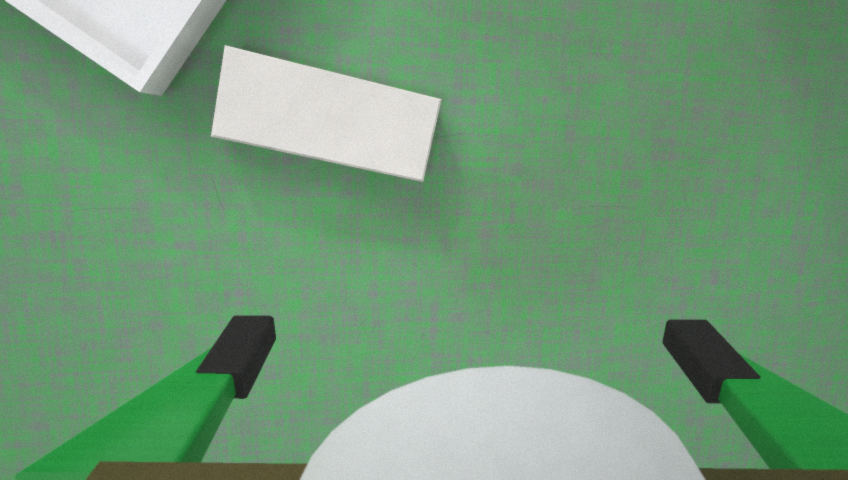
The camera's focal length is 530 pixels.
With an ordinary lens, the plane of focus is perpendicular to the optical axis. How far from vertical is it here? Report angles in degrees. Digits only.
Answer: 75
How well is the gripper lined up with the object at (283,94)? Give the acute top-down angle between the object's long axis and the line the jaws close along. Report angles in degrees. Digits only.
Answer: 12
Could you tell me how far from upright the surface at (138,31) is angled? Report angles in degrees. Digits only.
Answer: 90
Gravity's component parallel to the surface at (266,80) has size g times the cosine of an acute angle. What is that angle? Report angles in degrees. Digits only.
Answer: 90
